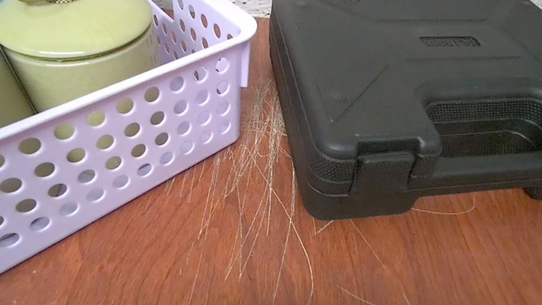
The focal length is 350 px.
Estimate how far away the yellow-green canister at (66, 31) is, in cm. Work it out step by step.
Physical span ≈ 7.6 cm
Opposite edges: (6, 55), (146, 0)
Span in the image = √((146 − 6)² + (55 − 0)²) = 150 px
Depth = focal length × physical span / span in the image = 350 × 7.6 / 150 = 17.7 cm
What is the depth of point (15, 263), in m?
0.18
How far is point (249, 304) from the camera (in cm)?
18.3
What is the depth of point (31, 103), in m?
0.19
